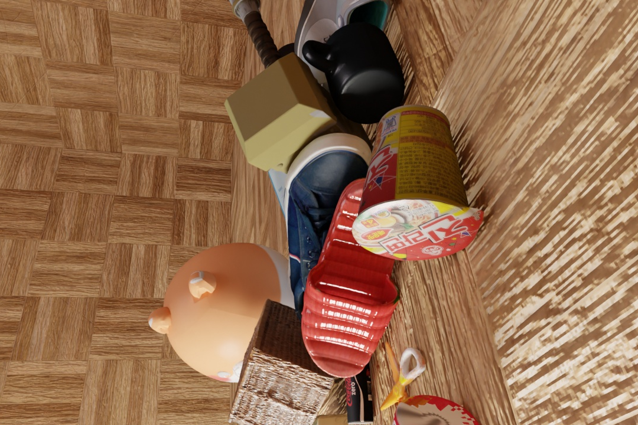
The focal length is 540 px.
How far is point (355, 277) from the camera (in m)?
0.569
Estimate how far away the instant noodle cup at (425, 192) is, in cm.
47.1
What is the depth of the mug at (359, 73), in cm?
61.8
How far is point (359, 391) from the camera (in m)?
0.652
